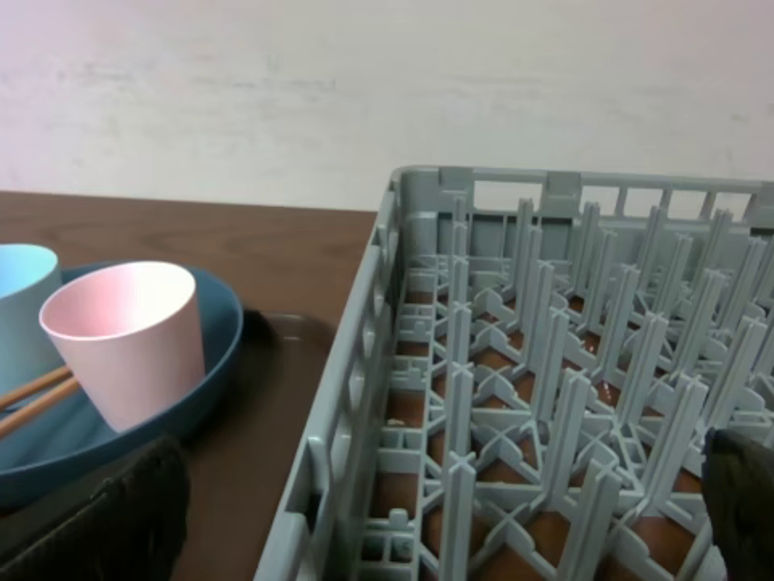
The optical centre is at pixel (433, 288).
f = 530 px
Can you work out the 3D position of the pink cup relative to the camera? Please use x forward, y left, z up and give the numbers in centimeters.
(31.0, 18.6, -1.6)
